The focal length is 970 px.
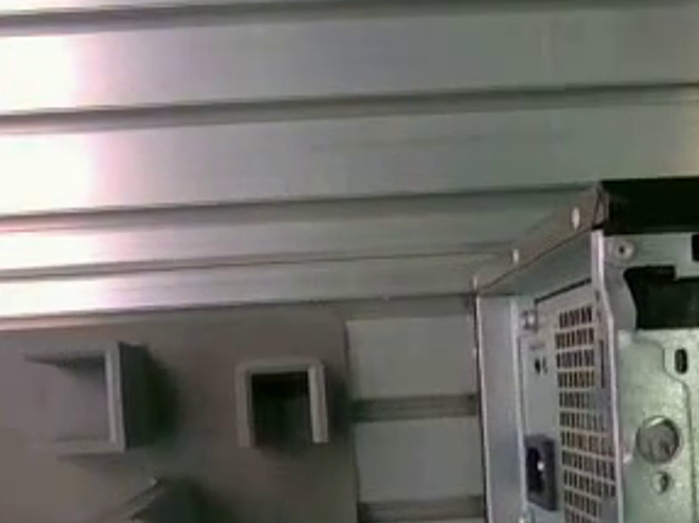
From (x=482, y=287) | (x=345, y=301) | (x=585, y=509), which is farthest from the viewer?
(x=345, y=301)

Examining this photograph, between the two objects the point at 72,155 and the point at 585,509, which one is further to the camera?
the point at 72,155

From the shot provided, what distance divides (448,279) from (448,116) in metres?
0.065

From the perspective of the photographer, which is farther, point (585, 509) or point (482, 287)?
point (482, 287)

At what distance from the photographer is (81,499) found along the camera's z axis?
0.357 metres

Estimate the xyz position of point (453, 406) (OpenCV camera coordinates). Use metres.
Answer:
(0.040, 0.057, 0.376)

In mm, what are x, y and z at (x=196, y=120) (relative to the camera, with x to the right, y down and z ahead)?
(-60, -54, 386)

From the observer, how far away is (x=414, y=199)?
1.263 ft

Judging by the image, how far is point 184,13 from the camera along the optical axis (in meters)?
0.391

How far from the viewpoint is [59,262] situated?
376 millimetres

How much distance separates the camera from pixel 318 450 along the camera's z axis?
1.200 feet

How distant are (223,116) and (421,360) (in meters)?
0.123

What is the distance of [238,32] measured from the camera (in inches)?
15.38

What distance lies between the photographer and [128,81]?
1.268 feet

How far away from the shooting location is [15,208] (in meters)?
0.378

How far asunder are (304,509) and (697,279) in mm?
197

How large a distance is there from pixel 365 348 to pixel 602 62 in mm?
148

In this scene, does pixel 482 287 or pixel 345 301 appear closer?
pixel 482 287

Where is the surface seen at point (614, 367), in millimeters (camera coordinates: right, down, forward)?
(57, 23, 208)

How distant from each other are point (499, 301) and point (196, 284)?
0.117 metres

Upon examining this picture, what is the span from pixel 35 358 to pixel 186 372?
0.060 m

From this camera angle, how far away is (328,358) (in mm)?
372

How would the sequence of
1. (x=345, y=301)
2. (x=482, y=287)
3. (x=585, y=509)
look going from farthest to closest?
(x=345, y=301) → (x=482, y=287) → (x=585, y=509)
